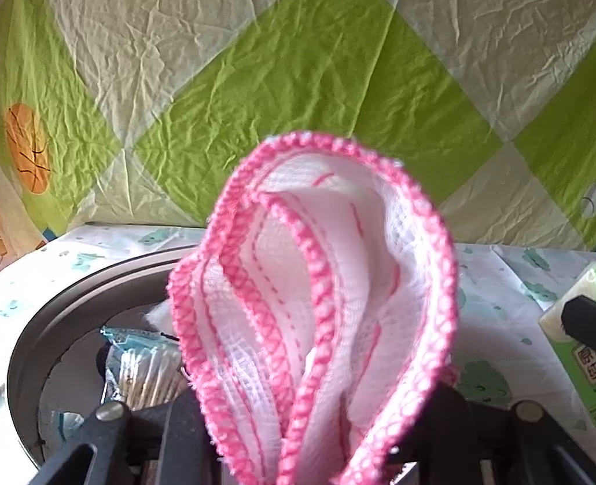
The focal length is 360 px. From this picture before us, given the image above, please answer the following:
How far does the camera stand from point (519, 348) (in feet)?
0.883

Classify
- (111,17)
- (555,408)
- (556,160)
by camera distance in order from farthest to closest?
(556,160), (111,17), (555,408)

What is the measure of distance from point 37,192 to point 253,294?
26.78 inches

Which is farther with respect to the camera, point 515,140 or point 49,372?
point 515,140

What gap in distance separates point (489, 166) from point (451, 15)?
227mm

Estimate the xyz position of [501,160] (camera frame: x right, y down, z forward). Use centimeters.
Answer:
(30.0, -12.0, 45.1)

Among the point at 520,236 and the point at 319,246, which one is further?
the point at 520,236

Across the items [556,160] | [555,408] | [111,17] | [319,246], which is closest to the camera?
[319,246]

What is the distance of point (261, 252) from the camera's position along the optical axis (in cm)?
7.0

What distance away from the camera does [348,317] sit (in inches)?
2.45

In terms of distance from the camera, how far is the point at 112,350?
0.179 metres

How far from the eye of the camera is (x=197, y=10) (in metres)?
0.398

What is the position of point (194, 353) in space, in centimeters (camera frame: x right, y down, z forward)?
(-2.1, 2.2, 6.5)

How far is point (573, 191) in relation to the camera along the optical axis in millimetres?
458

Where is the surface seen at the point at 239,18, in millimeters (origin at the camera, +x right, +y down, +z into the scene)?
(-83, -297, 400)

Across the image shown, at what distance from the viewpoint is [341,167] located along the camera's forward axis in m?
0.066

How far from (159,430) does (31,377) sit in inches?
6.93

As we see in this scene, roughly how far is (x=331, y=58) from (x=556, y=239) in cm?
47.1

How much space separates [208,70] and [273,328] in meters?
0.458

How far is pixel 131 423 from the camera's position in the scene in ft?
0.235

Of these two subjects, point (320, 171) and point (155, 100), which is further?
point (155, 100)

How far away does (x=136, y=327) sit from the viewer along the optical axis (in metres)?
0.277

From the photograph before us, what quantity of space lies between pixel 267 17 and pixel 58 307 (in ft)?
1.349
